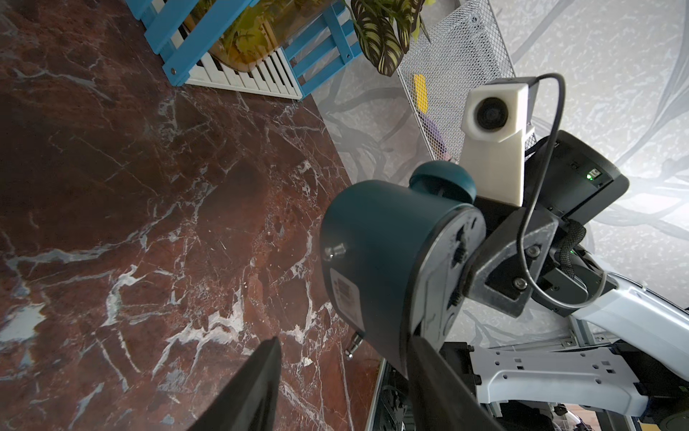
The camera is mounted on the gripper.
Q: Question for the scene: gripper goes 2 in ahead in its facing direction — is the white barcode label still beyond it? (Y/N)
A: N.
